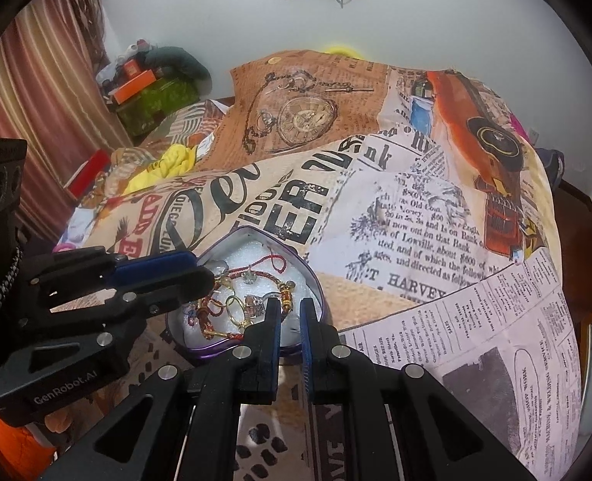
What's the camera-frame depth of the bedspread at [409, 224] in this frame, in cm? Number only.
18.6
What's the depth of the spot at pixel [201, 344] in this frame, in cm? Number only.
11.9
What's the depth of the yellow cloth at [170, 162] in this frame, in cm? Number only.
49.6
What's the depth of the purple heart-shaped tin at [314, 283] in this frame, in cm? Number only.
14.2
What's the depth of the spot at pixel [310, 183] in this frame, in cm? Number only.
22.2
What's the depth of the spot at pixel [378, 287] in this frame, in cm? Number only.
16.1
